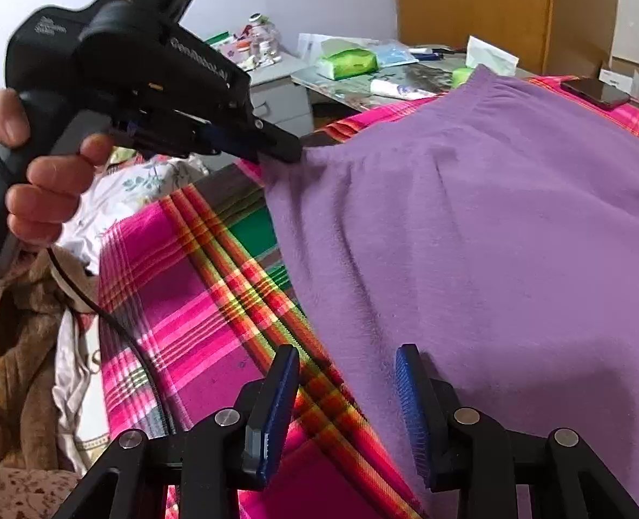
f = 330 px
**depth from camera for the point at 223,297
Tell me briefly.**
From the viewpoint of this photo, the point at 223,297 is 168 mm away.

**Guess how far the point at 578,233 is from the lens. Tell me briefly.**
The point at 578,233 has a depth from the camera of 143 mm.

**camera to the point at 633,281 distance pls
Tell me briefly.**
The point at 633,281 has a depth from the camera of 115 mm.

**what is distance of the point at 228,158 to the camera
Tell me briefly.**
Relative to the camera, the point at 228,158 sits at a depth of 986 mm.

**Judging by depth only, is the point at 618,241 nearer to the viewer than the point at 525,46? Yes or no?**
Yes

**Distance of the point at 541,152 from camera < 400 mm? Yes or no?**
Yes

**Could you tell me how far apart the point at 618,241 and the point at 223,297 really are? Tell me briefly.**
The point at 618,241 and the point at 223,297 are 222 mm apart.

